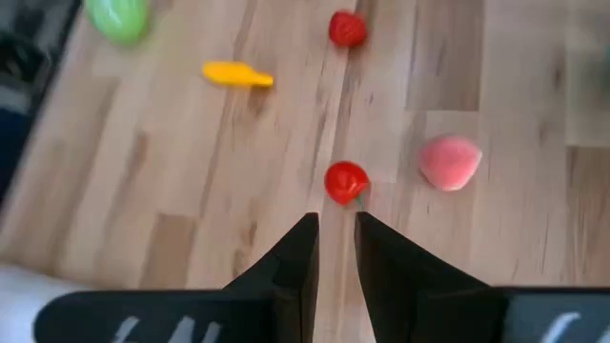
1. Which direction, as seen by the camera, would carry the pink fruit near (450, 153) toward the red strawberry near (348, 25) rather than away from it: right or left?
left
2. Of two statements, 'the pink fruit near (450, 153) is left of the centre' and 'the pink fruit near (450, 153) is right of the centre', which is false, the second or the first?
the first
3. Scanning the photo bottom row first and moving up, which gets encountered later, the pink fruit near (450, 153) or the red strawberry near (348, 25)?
the red strawberry
